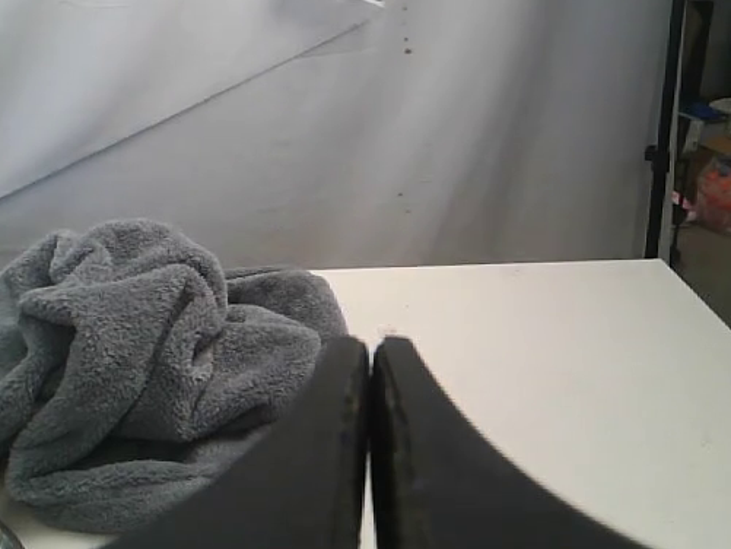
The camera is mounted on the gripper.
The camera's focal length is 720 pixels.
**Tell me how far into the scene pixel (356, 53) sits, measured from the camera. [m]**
1.164 m.

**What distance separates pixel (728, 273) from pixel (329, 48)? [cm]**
179.7 cm.

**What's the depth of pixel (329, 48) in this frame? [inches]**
45.5 in.

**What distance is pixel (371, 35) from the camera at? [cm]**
115.5 cm.

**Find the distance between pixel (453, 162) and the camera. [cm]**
125.5 cm.

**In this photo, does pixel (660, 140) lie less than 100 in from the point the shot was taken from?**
Yes.

